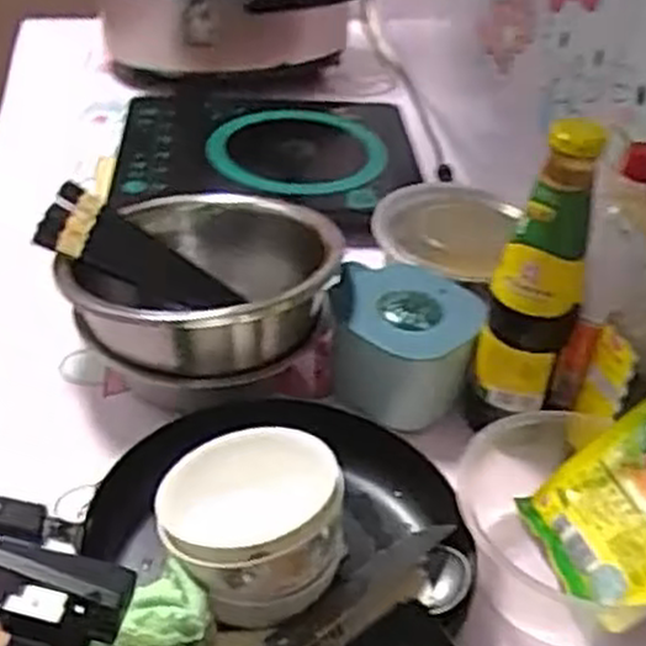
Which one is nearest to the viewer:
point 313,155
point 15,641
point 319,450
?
point 15,641

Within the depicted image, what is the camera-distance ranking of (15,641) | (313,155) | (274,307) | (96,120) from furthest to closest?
(96,120) > (313,155) > (274,307) > (15,641)

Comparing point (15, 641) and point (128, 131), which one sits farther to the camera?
point (128, 131)

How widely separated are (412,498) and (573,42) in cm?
44.1

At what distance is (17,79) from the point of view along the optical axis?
1.32m

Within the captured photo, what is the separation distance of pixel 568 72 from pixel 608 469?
368 mm

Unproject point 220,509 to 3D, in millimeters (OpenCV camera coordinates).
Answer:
(-70, 126, 617)

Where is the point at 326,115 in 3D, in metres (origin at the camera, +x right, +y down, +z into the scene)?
(0.004, -0.254, 1.106)

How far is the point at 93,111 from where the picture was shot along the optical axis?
46.05 inches

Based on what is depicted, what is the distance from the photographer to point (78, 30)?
132.3 cm

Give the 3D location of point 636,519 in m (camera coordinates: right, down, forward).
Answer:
(0.206, 0.129, 0.611)

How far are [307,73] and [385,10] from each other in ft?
0.88

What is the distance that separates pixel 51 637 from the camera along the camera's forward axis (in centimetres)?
41.0

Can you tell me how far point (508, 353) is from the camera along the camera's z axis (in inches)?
27.17

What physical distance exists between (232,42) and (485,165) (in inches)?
14.28

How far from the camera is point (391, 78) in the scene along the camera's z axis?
128.8 centimetres

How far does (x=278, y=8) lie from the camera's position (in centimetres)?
114.0

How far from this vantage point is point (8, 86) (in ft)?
4.35

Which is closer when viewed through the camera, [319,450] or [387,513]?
[319,450]

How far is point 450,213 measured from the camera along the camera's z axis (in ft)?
2.94

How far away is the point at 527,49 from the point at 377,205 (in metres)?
0.21

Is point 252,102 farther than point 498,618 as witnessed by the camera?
Yes

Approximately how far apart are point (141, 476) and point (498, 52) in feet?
1.95
